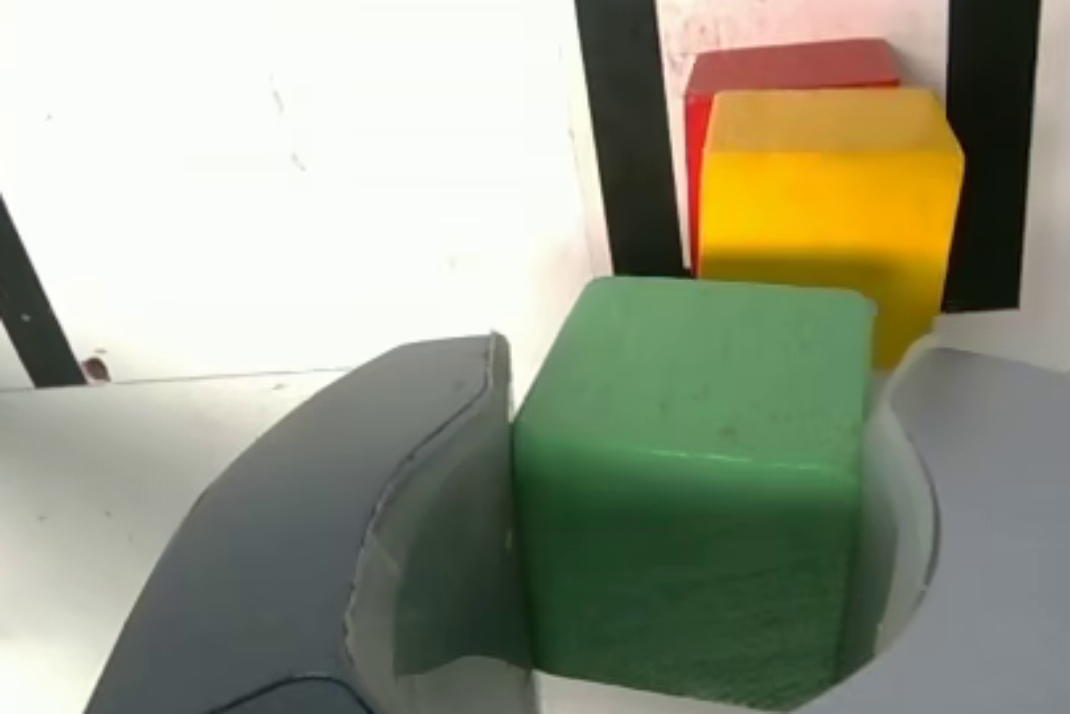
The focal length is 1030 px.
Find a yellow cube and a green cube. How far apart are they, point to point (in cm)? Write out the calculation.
Yellow cube: at (826, 185), depth ≈ 16.0 cm
Green cube: at (691, 417), depth ≈ 11.7 cm
Difference in the image plane ≈ 4.7 cm
Depth difference = 16.0 - 11.7 = 4.3 cm
Total distance = √(difference in the image plane² + depth difference²) = √(4.7² + 4.3²) = 6.4 cm
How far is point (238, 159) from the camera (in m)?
0.27
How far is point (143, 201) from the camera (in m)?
0.28
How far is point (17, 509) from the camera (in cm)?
35.8
